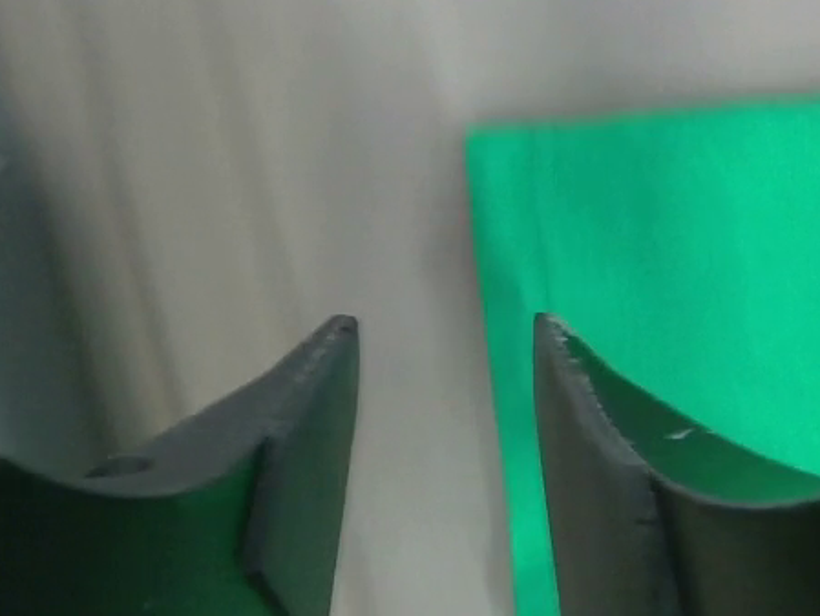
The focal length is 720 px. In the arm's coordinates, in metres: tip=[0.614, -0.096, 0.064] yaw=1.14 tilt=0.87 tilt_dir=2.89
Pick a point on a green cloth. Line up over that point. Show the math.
Green cloth: at (791, 271)
Spot straight below the gripper: (470, 314)
Offset right in the picture ≈ 0.074 m
Offset up in the picture ≈ 0.011 m
Picture right, in the arm's axes = (cos(yaw), sin(yaw)) = (cos(1.14), sin(1.14)) = (0.418, 0.909)
Picture up, in the arm's axes = (-sin(yaw), cos(yaw)) = (-0.909, 0.418)
Move = offset right × picture right + offset up × picture up = 0.074 × (0.418, 0.909) + 0.011 × (-0.909, 0.418) = (0.021, 0.072) m
New position = tip + move = (0.614, -0.096) + (0.021, 0.072) = (0.635, -0.024) m
Length of the move = √(0.021² + 0.072²) = 0.075 m
Lined up already (within 0.02 m)? 0.075 ≥ 0.02, so no
